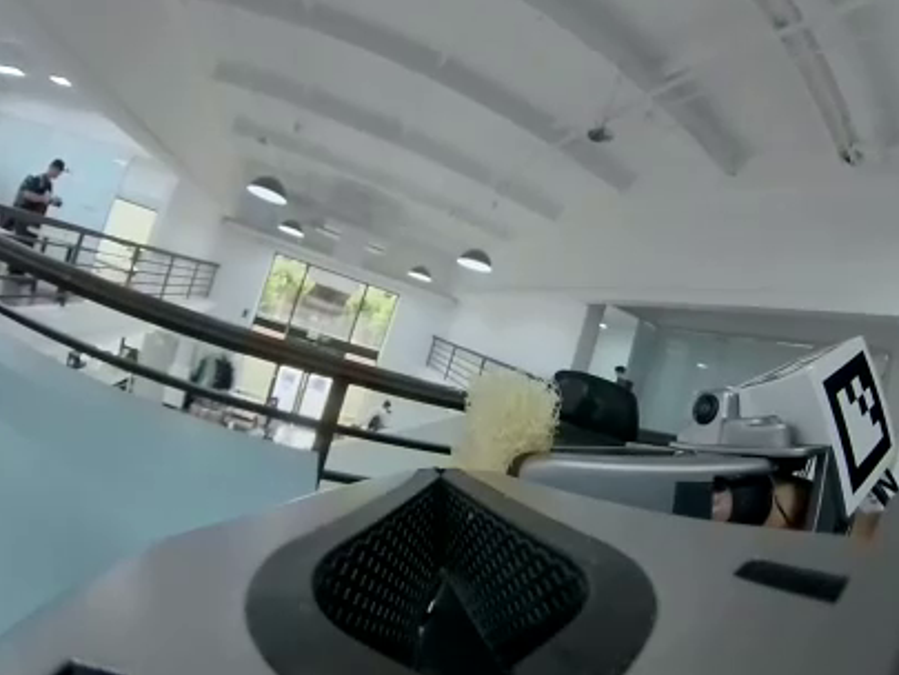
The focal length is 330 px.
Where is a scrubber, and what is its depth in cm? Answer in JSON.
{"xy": [504, 418], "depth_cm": 13.0}
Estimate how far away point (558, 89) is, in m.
2.887
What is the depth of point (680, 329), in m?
4.622
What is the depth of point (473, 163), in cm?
464.3
